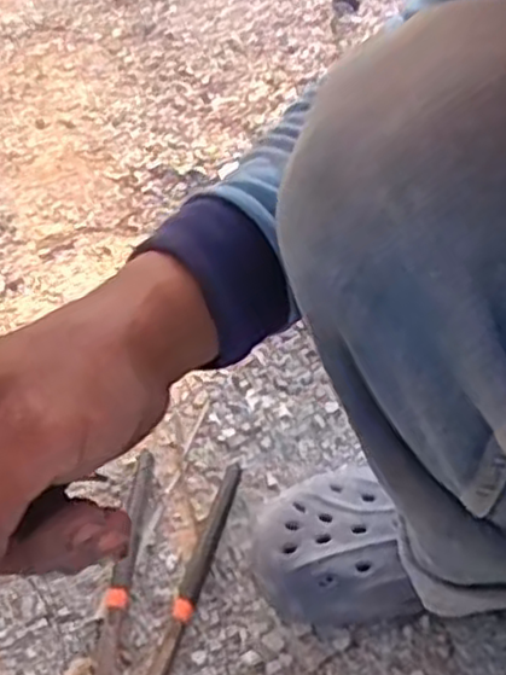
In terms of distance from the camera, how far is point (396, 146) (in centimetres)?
23.9

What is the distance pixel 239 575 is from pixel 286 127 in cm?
33.6

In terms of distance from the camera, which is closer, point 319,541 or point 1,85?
point 319,541

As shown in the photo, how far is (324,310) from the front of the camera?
28.5 cm

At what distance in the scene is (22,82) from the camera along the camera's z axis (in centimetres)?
102.5

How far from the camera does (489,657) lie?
0.567m

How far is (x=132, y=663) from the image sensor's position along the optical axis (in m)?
0.558

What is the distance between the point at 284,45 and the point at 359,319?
3.043 ft

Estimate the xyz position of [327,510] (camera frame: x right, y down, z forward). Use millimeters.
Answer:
(51, 117, 578)

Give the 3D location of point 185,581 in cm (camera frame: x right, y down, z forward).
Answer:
(-4.6, 16.6, 58.3)

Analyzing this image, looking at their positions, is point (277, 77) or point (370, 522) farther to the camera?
point (277, 77)

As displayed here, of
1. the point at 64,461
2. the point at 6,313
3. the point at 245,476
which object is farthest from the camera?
the point at 6,313

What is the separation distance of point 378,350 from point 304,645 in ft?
1.157

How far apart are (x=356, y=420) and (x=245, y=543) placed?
0.927ft

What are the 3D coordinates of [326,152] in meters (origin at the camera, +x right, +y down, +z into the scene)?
(0.023, -0.058, 0.261)

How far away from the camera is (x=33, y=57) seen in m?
1.068

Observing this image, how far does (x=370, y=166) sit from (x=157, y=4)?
1.035 meters

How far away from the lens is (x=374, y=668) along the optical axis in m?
0.560

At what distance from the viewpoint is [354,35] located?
3.794 ft

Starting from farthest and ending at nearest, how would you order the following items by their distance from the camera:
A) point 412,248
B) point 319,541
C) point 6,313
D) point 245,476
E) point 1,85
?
point 1,85 > point 6,313 > point 245,476 > point 319,541 > point 412,248

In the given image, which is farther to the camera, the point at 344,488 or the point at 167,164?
the point at 167,164

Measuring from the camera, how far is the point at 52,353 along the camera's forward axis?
0.282 metres

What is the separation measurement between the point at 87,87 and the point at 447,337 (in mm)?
882
